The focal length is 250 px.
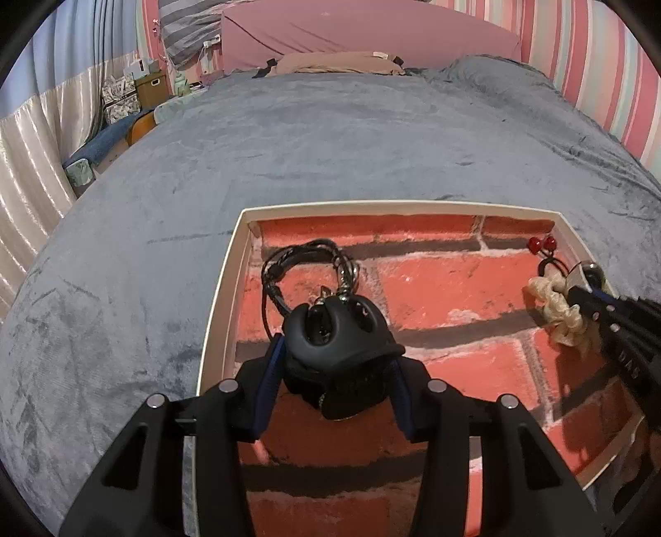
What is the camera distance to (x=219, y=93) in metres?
0.709

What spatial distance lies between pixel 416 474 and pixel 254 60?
1765 millimetres

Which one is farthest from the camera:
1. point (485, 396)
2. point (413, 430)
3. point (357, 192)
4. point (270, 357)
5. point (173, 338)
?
point (357, 192)

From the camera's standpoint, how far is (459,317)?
0.159 m

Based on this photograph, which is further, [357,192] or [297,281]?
[357,192]

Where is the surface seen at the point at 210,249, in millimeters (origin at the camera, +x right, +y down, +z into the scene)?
(-106, -19, 205)

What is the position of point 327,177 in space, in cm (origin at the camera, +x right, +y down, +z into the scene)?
(-0.5, -10.7, 27.7)

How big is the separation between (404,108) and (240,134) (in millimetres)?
363

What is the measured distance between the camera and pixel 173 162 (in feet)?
1.103

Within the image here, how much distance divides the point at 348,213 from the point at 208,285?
0.122 meters

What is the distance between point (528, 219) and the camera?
0.200 m

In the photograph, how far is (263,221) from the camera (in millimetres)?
191

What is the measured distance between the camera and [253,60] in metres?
1.088

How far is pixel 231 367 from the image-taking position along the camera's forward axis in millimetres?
135

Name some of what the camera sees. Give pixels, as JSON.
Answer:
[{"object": "headboard", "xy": [372, 36]}]

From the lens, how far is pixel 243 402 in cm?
6.8

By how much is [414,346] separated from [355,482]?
3.50 inches

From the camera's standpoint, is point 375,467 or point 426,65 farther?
point 426,65
